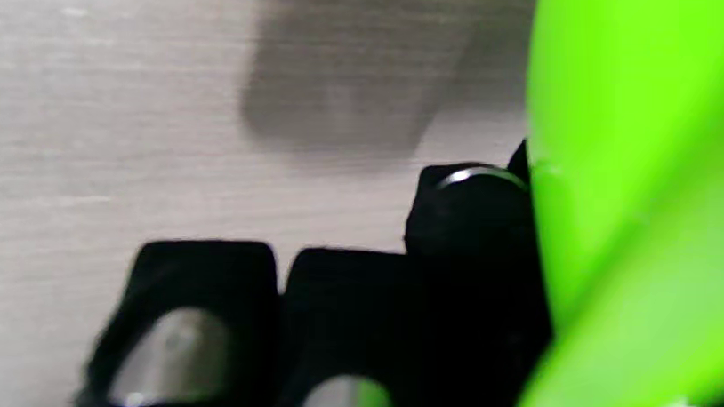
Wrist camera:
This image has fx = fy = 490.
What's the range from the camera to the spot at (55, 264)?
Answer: The range from the camera to the spot at (55, 264) is 15.8 centimetres.
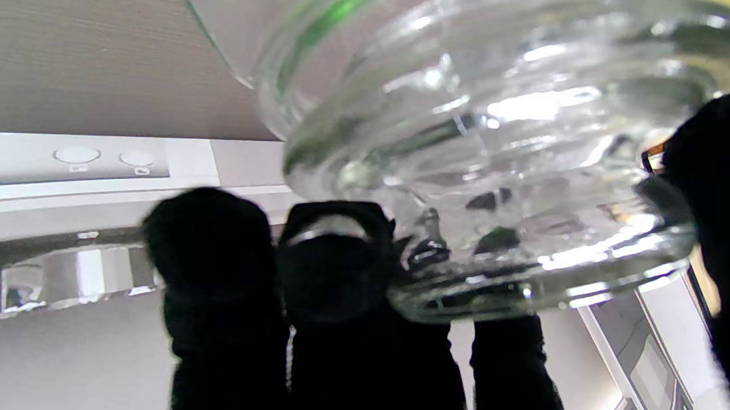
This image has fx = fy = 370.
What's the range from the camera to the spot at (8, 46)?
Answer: The range from the camera to the spot at (8, 46) is 23.1 centimetres.
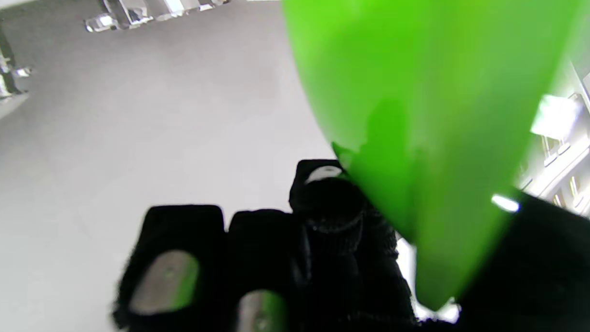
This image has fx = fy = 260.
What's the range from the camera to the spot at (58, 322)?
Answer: The range from the camera to the spot at (58, 322) is 26.0 centimetres.
